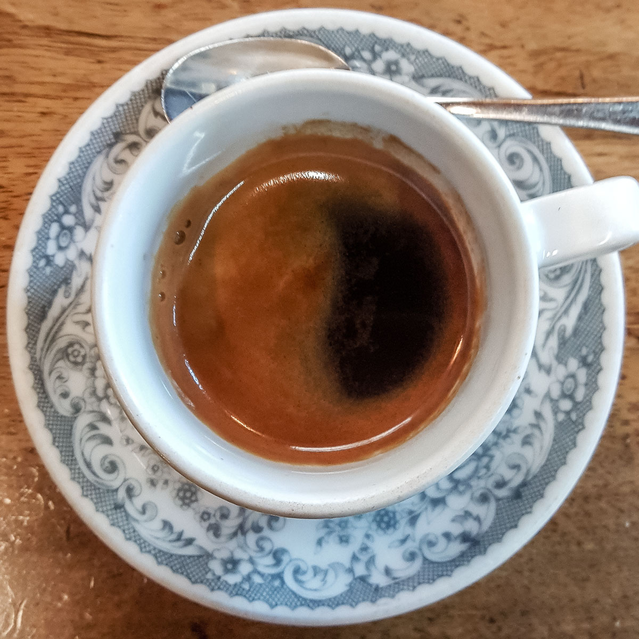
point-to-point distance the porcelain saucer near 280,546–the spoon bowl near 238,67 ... 9 cm
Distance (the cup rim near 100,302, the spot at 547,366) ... 9 cm
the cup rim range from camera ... 12 cm
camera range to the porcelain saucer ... 14 cm
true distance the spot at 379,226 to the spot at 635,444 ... 7 cm
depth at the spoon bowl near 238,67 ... 14 cm
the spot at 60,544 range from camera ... 15 cm
